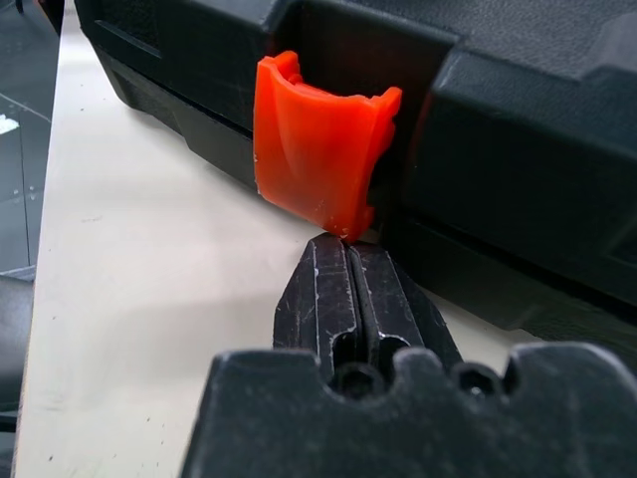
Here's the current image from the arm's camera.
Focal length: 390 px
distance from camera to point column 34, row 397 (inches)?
3.4 inches.
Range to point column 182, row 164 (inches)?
5.3 inches.
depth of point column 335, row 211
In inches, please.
3.2 inches.
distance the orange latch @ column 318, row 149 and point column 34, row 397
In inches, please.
3.3 inches.
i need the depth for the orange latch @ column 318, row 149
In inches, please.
2.8 inches.
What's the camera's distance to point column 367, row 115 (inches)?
2.5 inches.
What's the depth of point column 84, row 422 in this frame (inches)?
3.3 inches.
